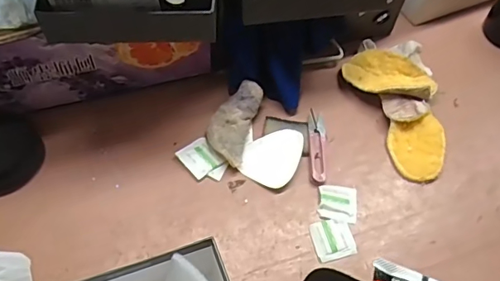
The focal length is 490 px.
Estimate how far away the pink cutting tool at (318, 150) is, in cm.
59.6
